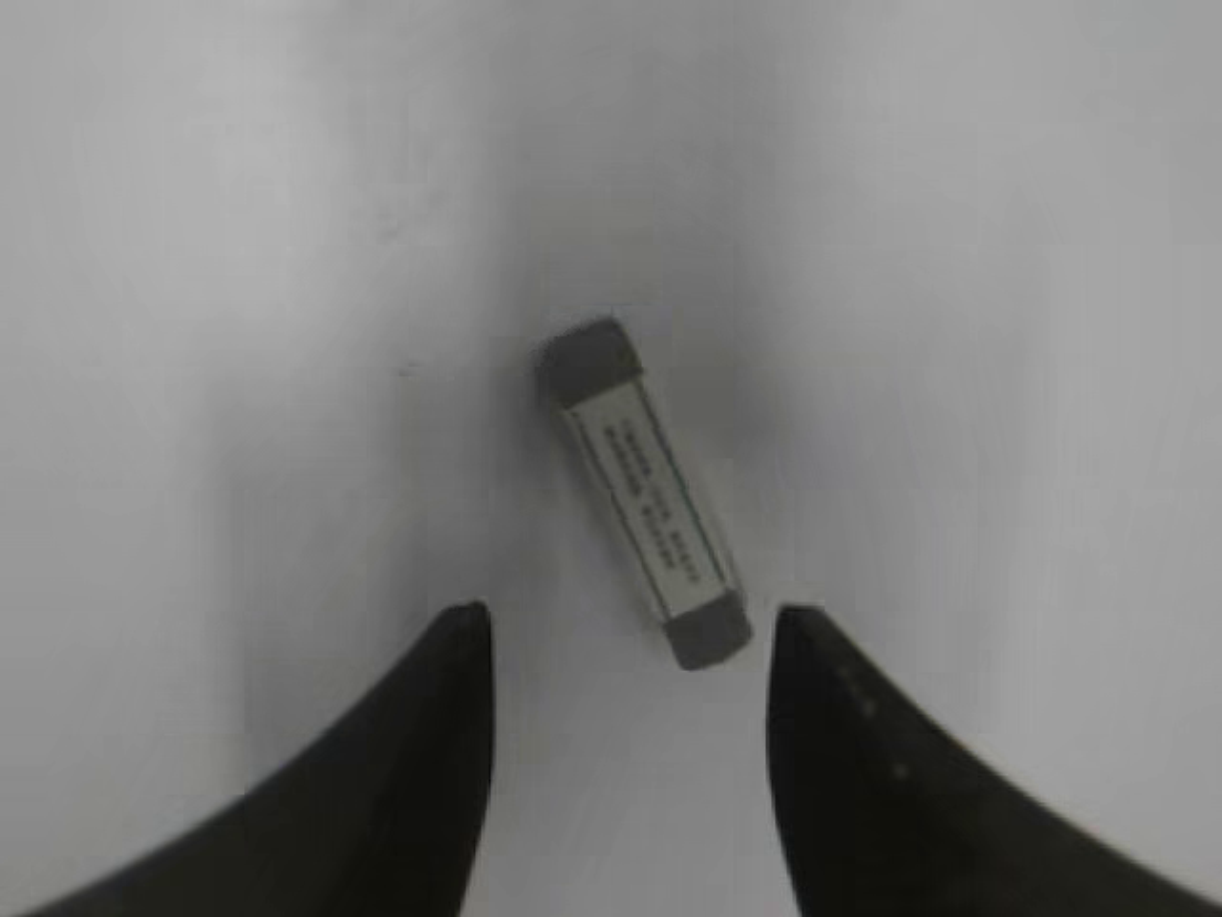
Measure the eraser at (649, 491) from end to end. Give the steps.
Physical size ~ 6.7 cm
Endpoints: (571, 330), (728, 655)
Size in the image = sqrt((728 - 571)**2 + (655 - 330)**2) = 361 px
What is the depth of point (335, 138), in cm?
14.5
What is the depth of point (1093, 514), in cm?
18.8
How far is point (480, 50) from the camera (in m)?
0.14
